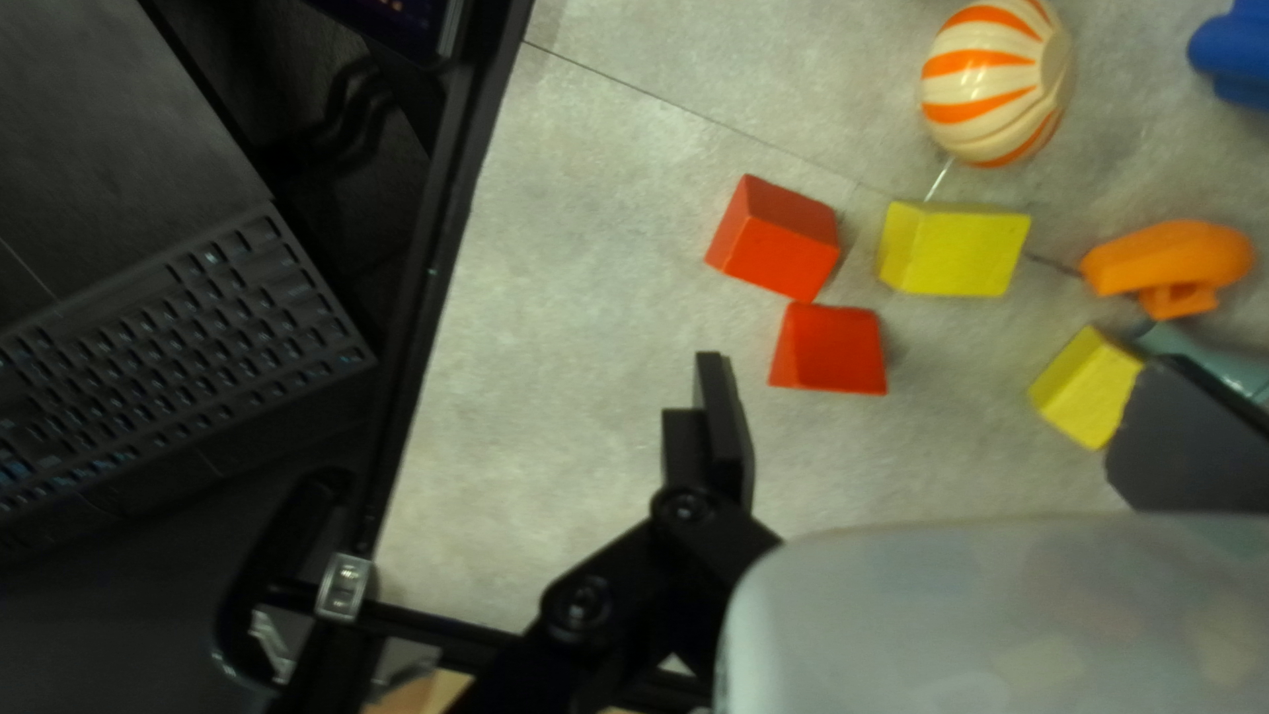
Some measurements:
object width the yellow block at (949,248) ... 3.4 cm.
the keyboard at (213,333) z distance from camera ... 49.5 cm.
